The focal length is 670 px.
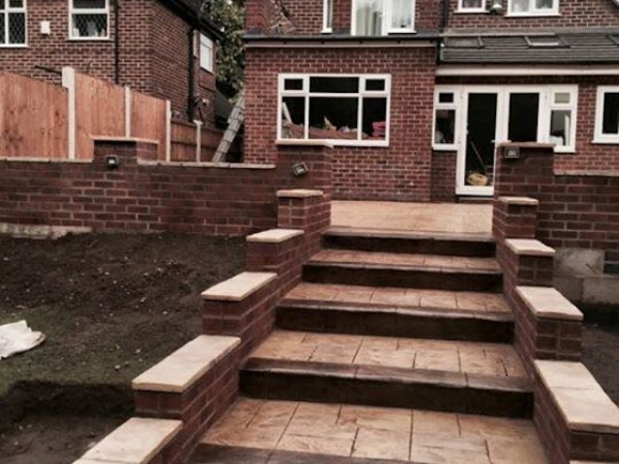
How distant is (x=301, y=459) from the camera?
11.0ft

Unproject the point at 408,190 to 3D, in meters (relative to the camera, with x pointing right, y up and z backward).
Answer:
(1.84, 0.76, -12.44)

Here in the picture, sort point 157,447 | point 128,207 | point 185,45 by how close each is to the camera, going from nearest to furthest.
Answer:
point 157,447 → point 128,207 → point 185,45

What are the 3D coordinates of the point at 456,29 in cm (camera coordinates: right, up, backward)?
(334, 459, -1521)

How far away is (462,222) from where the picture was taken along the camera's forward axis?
307 inches

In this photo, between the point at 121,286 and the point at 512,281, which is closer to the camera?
the point at 512,281

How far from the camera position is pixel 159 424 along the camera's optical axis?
319 centimetres

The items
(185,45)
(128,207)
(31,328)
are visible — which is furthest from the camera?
(185,45)

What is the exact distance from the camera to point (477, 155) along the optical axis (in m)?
13.0

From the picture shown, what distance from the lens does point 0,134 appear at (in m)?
7.95

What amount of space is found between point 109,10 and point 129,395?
13162mm

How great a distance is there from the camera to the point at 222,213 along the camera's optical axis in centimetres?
704

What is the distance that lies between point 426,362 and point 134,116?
856cm

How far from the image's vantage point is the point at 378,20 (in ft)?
46.0

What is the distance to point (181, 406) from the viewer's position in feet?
10.7

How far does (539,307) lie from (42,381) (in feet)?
11.4

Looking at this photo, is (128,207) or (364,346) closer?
(364,346)

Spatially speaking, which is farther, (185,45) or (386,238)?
(185,45)

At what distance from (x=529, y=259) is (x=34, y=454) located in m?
3.59

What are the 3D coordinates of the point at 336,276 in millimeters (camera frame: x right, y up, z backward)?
(228, -385, -5746)

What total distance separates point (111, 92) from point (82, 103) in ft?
3.20

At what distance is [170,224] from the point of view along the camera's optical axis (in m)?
7.15

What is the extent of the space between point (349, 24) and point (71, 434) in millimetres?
11702
